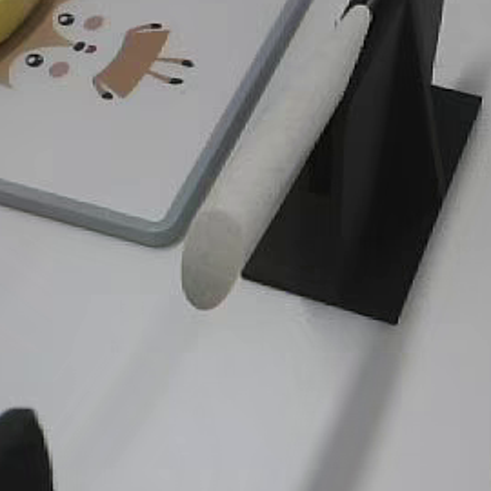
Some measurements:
Query: I'd like to know the width of the handle at [268, 160]. [meters]
Result: 0.020
Query: the depth at the handle at [268, 160]? [meters]
Result: 0.268
